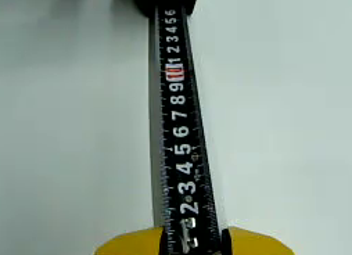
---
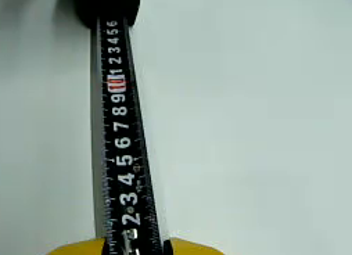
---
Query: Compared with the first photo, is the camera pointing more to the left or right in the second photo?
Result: Right
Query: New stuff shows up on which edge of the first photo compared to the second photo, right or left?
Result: Left
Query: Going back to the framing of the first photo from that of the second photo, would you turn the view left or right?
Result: Left
